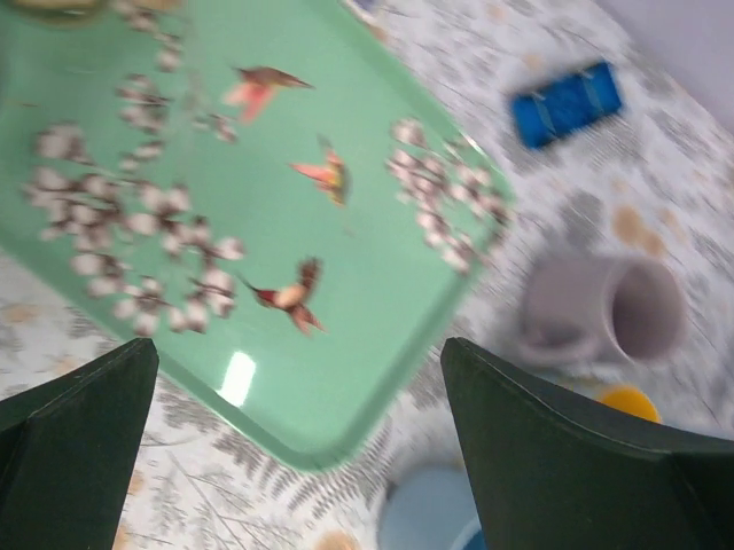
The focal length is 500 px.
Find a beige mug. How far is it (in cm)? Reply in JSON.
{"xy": [602, 300], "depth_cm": 37.9}
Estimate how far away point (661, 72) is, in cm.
52.6
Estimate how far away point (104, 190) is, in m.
0.345
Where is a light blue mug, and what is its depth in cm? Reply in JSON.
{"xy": [430, 520], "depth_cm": 36.5}
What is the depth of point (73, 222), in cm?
33.8
